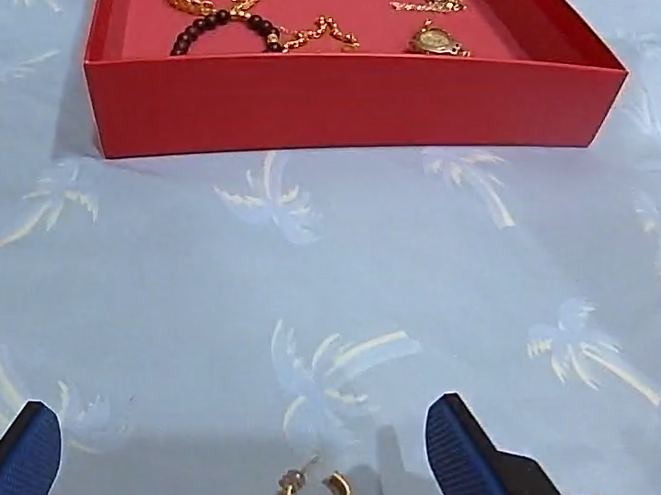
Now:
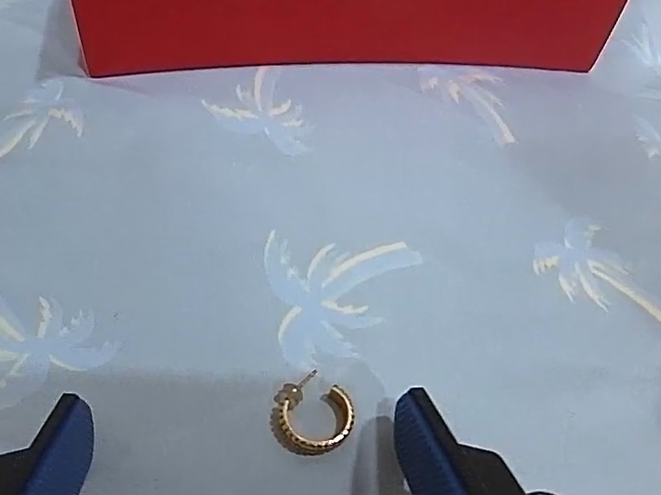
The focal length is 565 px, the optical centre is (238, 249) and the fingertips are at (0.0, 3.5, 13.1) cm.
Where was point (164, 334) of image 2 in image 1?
[176, 419]
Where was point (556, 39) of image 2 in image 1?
[558, 118]
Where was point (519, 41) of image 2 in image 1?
[521, 122]
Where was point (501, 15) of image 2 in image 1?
[504, 98]
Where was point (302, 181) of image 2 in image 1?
[308, 269]
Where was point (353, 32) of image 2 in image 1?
[360, 118]
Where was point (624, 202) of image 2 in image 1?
[619, 279]
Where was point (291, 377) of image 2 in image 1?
[295, 463]
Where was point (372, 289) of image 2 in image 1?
[372, 377]
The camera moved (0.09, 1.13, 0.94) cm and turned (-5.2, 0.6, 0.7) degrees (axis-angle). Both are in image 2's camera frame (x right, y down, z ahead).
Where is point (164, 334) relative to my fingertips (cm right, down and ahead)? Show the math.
In image 1: (176, 419)
Lens distortion: too large to triangulate
Depth ≈ 14.1 cm
Right of the camera = (x - centre x) × depth / focal length = (164 - 238) × 14.1 / 565 = -1.8 cm
Down from the camera = (y - centre y) × depth / focal length = (334 - 249) × 14.1 / 565 = 2.1 cm
From the fingertips = (right, down, depth) - fingertips = (-1.8, 2.1, 14.1) - (0.0, 3.5, 13.1) = (-1.8, -1.4, 1.0) cm
If I closed now, would that point be between the fingertips? maybe
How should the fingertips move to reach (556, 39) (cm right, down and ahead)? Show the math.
In image 1: (558, 118)
Lens distortion: too large to triangulate
Depth ≈ 21.3 cm
Right of the camera ≈ 14.4 cm
Down from the camera ≈ -9.5 cm
From the fingertips = (right, down, depth) - fingertips = (14.4, -9.5, 21.3) - (0.0, 3.5, 13.1) = (14.4, -13.0, 8.2) cm
If I closed now, would that point be between the fingertips? no
